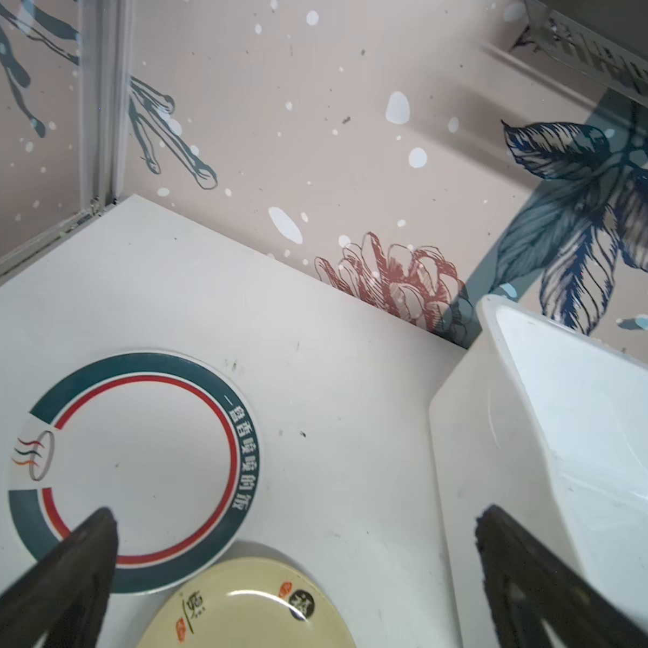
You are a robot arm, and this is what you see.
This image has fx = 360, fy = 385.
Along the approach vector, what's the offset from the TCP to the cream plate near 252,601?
about 8.0 centimetres
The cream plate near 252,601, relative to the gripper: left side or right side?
left
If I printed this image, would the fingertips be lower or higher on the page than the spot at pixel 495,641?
higher
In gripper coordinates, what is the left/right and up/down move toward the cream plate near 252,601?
left 2.7 centimetres, down 18.7 centimetres
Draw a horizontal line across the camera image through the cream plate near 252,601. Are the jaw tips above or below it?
above
